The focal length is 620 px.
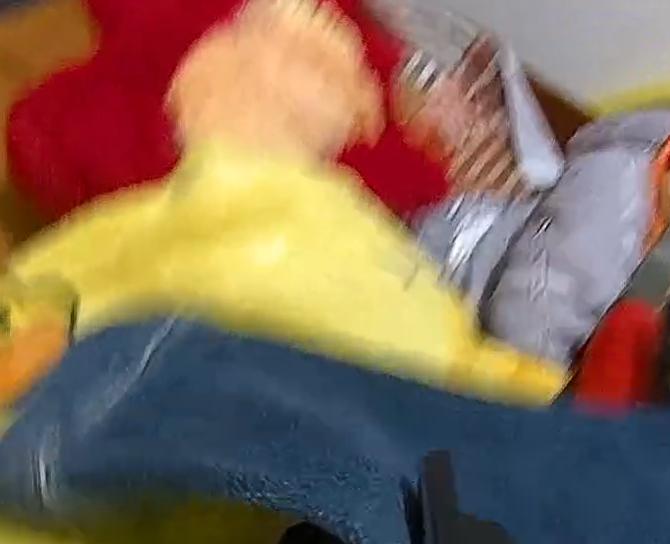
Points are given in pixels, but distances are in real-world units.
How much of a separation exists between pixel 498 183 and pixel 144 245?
0.562 m

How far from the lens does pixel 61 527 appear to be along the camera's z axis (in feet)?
0.453

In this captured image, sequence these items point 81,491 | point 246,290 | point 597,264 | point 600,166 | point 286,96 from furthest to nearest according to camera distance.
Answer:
point 600,166 > point 597,264 > point 286,96 > point 246,290 > point 81,491

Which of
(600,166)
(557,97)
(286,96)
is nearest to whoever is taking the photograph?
(286,96)

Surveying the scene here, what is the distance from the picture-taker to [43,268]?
234 mm

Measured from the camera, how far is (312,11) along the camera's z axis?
366 mm

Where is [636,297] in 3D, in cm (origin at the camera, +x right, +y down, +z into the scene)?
(18.9, 1.4, 35.2)

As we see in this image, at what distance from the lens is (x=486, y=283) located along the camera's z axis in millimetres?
413

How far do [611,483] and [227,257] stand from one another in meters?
0.163

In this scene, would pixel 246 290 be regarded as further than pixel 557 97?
No

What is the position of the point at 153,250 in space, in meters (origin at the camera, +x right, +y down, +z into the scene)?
(-0.074, -0.010, 0.243)

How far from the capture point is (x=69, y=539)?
13.7 centimetres

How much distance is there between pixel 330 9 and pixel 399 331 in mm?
235

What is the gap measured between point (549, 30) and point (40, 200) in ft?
4.303

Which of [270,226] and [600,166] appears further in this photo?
[600,166]

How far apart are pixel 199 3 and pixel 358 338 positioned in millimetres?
229

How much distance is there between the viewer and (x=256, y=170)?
27.1cm

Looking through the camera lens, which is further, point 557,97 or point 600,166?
point 557,97

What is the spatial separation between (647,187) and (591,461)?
0.359 m

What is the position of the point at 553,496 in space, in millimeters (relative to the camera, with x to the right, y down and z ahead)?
(58, 60, 147)

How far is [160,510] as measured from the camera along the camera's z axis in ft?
0.472

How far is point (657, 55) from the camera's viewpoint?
3.830 feet

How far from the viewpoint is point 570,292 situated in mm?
374
